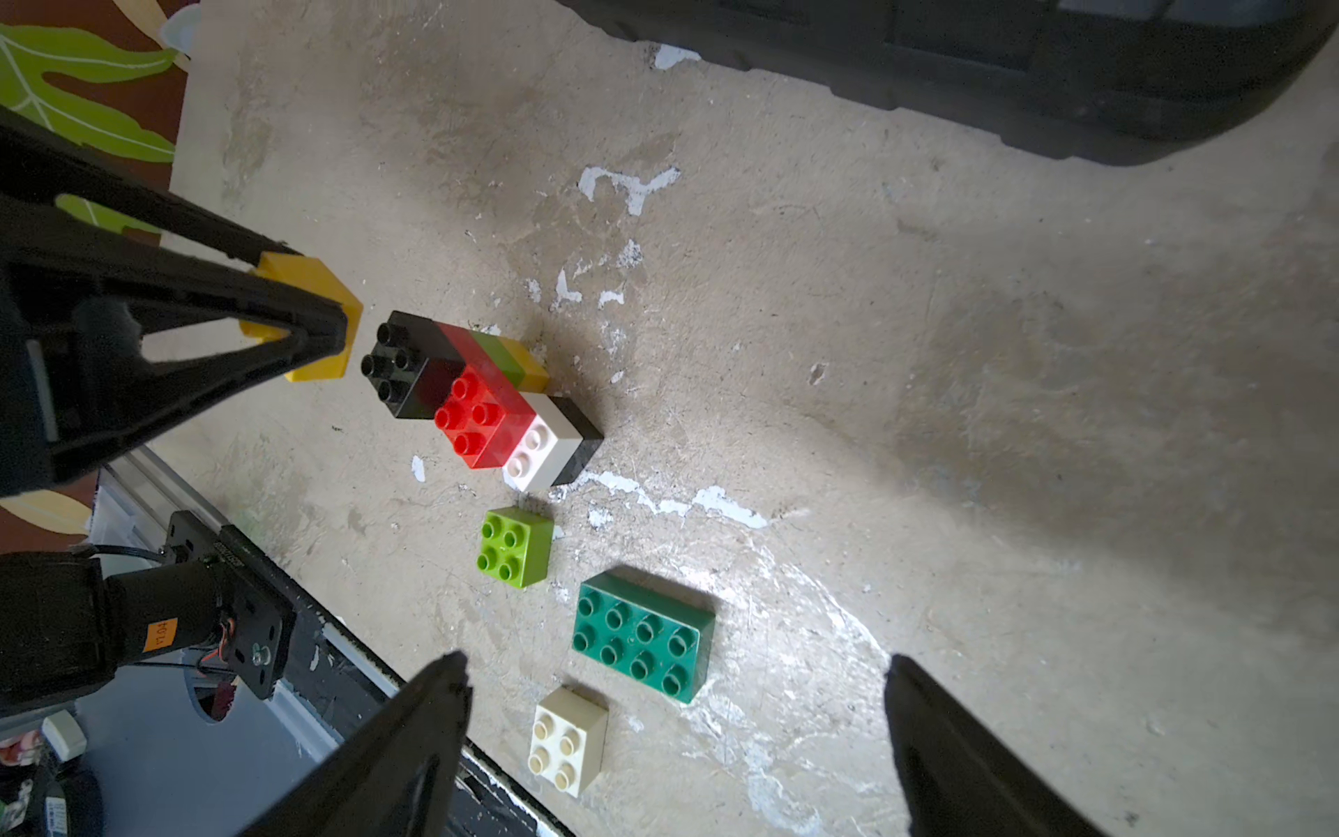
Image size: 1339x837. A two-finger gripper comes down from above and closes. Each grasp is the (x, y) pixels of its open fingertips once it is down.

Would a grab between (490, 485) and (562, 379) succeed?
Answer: Yes

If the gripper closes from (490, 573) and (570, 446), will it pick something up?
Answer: No

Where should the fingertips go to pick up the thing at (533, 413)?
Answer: [[441, 307], [499, 476]]

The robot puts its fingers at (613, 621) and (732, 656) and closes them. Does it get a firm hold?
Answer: No

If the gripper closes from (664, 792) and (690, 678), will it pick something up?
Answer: No

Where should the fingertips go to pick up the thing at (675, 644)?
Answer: [[637, 685], [656, 570]]

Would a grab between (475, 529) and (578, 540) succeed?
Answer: Yes

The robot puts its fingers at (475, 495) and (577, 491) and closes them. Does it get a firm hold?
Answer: No

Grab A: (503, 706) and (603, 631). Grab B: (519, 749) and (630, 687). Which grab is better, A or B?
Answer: B

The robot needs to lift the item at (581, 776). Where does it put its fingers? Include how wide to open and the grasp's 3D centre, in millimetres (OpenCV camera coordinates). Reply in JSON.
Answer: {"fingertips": [[560, 801], [582, 661]], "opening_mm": 71, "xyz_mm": [-50, 153, 245]}

